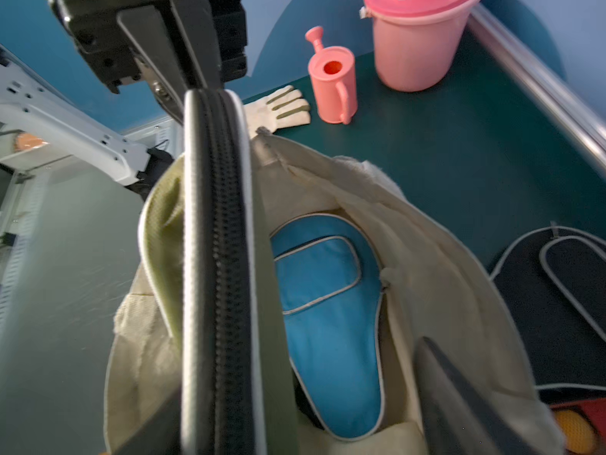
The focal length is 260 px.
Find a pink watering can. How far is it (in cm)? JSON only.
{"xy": [332, 61], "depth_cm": 54.1}
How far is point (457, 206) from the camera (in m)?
0.47
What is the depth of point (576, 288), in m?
0.36
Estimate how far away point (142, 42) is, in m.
0.14
